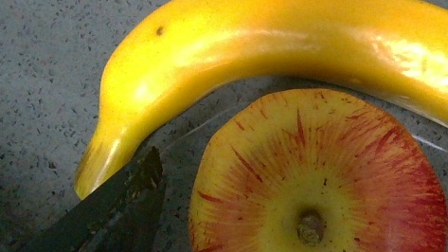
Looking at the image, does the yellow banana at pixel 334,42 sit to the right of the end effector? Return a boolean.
true
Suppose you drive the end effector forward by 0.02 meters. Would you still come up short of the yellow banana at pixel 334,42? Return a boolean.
true
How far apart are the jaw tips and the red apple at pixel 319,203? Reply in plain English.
Right now, the red apple at pixel 319,203 is 1.5 centimeters from the gripper tips.
